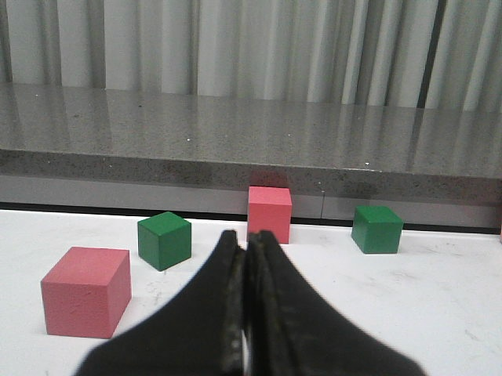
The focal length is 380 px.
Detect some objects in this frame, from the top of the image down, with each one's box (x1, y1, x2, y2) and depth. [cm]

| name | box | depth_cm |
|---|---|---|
| red block | [247, 186, 292, 244] | 52.0 |
| green block | [351, 206, 403, 254] | 51.4 |
| green block | [138, 212, 191, 271] | 45.5 |
| red block | [41, 247, 132, 338] | 34.2 |

